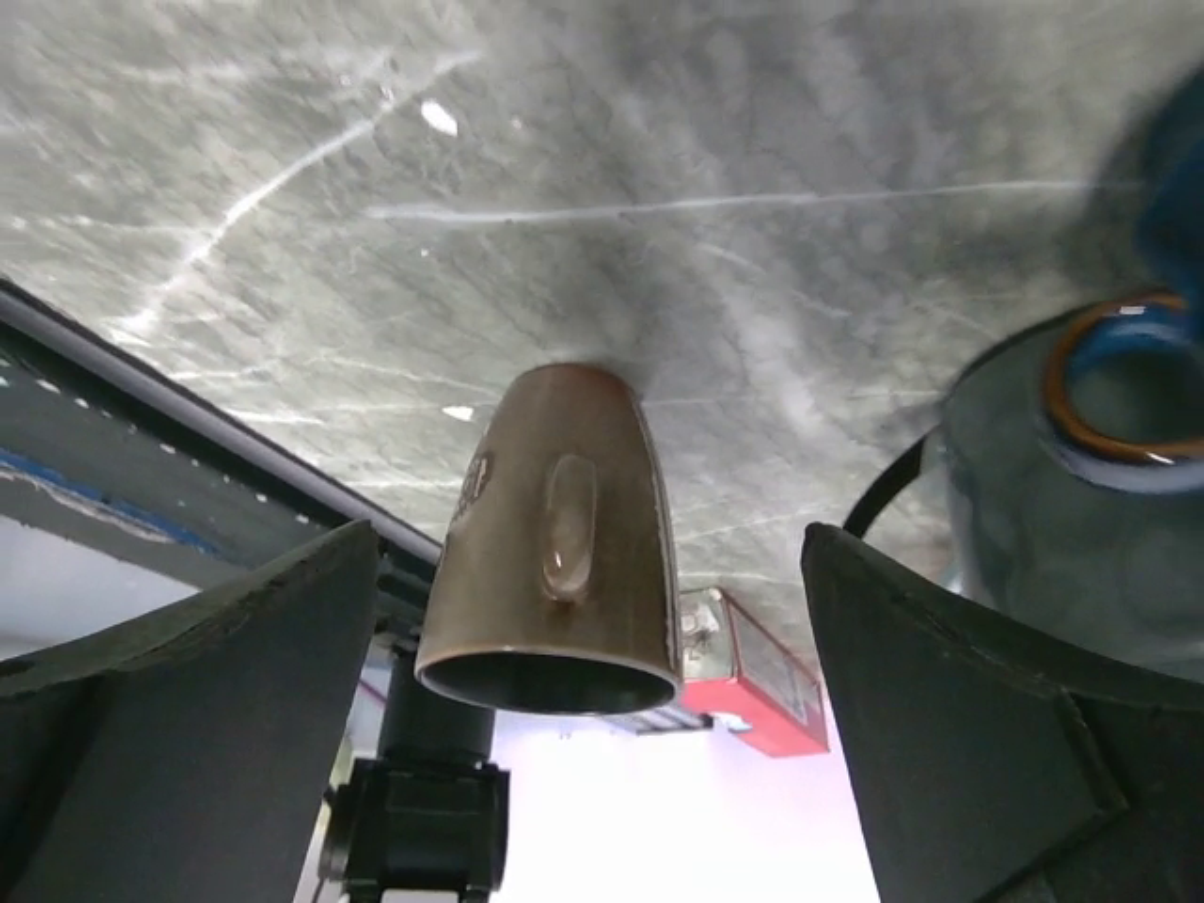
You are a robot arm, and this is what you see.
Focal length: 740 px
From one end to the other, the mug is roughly 0.098 metres.
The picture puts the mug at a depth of 0.160 metres.
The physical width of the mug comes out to 0.056 metres.
